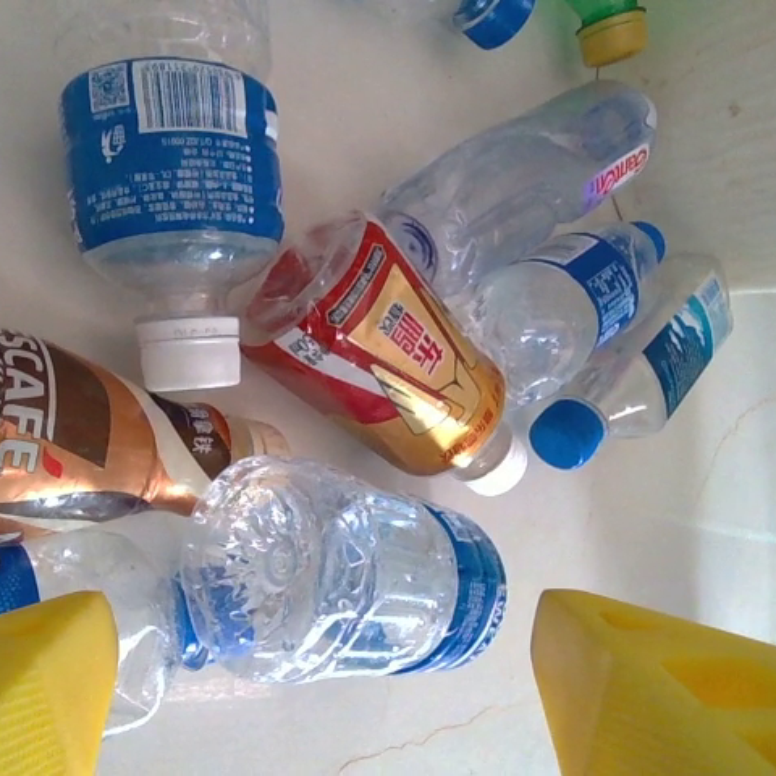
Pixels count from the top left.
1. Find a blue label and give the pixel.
(479,592)
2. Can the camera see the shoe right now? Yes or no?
No.
